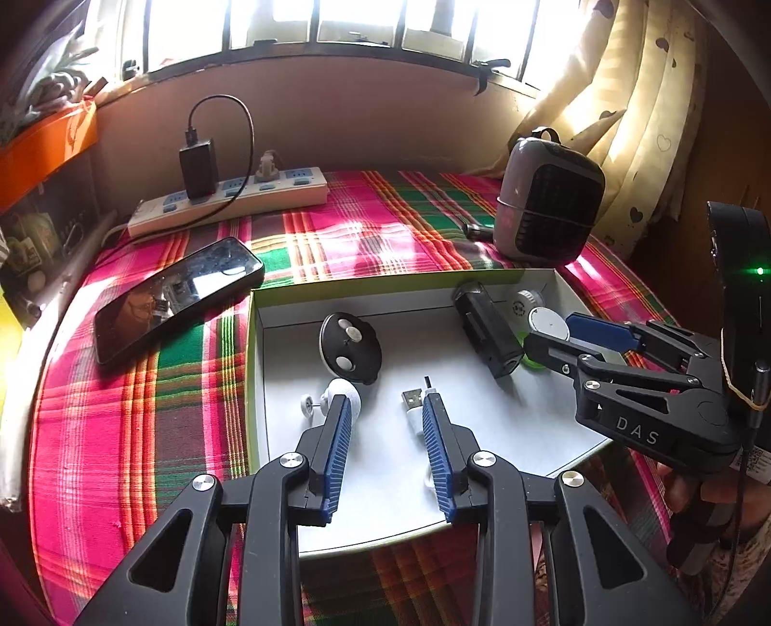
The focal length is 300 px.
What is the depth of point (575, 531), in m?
0.045
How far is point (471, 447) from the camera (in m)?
0.085
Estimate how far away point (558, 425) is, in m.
0.166
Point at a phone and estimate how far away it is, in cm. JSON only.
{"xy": [179, 296], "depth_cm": 18.9}
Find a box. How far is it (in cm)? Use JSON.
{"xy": [251, 366], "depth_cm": 13.9}
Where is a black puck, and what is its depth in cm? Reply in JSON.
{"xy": [351, 348], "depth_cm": 16.5}
